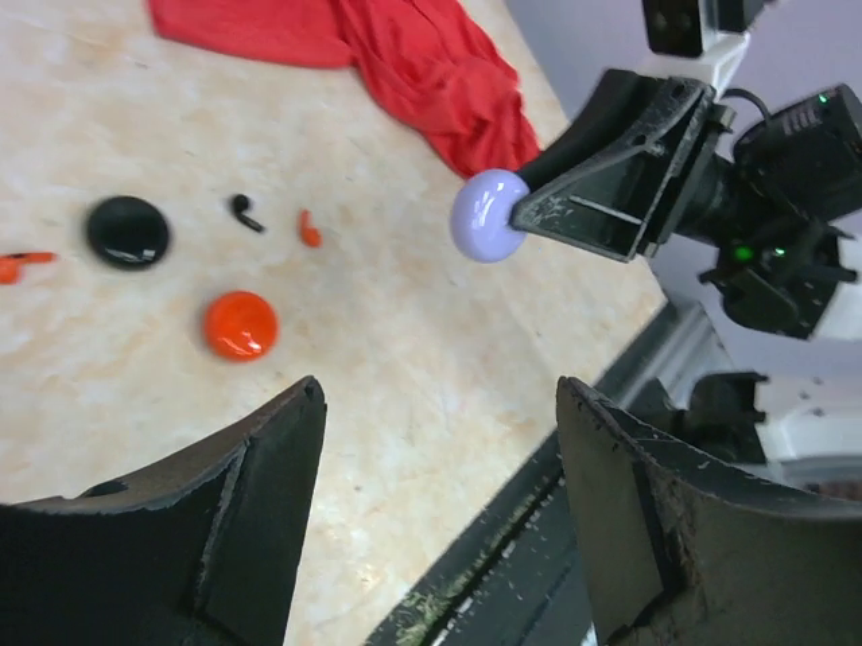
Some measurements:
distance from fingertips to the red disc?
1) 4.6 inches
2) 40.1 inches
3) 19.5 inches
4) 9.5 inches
4
